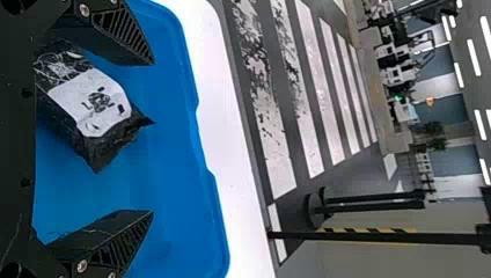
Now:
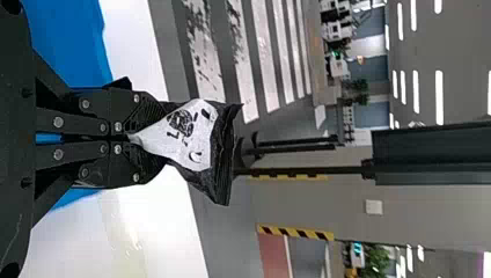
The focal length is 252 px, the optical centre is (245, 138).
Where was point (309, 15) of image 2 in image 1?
[366, 64]
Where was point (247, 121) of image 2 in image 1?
[312, 175]
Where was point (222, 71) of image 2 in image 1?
[285, 126]
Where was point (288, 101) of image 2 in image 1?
[354, 151]
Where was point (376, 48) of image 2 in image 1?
[447, 87]
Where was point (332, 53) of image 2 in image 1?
[396, 98]
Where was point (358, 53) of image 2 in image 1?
[426, 95]
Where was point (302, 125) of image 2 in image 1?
[372, 177]
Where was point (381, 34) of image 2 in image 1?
[451, 72]
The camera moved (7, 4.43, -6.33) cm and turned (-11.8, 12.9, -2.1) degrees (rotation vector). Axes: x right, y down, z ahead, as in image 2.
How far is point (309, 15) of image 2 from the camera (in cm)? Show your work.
Same point in image 1: (366, 64)
Lens distortion: small
Corrected for the turn = (366, 64) rotated by (11.8, -12.9, 2.1) degrees = (312, 16)
Disparity in x = 312 - 309 = 3 px, too small to triangulate
Estimated depth ≈ 651.8 cm
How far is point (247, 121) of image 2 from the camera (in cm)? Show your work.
Same point in image 1: (312, 175)
Lens distortion: small
Corrected for the turn = (312, 175) rotated by (11.8, -12.9, 2.1) degrees = (253, 124)
Disparity in x = 253 - 247 = 6 px, too small to triangulate
Estimated depth ≈ 271.9 cm
